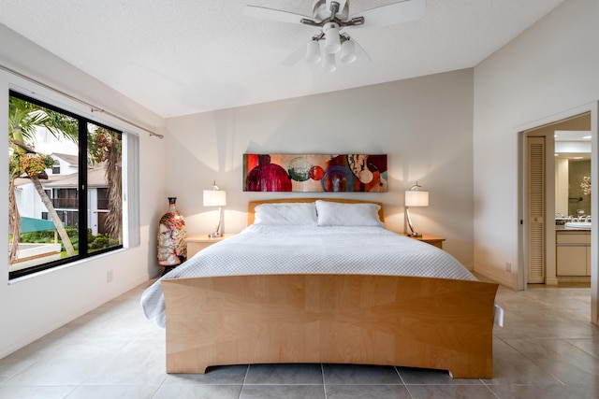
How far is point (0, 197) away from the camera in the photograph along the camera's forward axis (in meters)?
1.95

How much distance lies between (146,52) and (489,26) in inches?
135

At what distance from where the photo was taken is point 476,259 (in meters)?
4.02

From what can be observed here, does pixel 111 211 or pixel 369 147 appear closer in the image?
pixel 111 211

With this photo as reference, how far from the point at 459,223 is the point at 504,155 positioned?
3.57ft

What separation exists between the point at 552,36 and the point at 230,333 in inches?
156

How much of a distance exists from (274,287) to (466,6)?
9.71 ft

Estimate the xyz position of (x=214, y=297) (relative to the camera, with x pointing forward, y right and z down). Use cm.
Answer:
(171, -51, 59)

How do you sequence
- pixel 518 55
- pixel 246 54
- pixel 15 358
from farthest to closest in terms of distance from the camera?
pixel 518 55, pixel 246 54, pixel 15 358

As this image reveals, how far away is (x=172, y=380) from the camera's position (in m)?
1.70

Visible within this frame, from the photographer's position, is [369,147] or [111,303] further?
[369,147]

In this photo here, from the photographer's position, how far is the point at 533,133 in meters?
3.42

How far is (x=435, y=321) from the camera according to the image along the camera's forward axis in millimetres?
1679

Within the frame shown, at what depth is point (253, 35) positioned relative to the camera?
96.2 inches

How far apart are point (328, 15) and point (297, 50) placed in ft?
1.22

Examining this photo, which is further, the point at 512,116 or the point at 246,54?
the point at 512,116

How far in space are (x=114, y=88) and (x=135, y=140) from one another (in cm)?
63

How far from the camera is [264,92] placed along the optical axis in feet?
12.2

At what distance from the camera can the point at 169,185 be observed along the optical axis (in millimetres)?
4105

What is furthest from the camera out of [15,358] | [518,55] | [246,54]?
[518,55]

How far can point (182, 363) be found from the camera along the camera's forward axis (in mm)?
1756

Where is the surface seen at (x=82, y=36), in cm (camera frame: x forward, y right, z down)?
(217, -166, -125)

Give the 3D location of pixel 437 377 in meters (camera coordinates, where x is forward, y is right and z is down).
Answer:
(1.74, 0.85, 1.09)
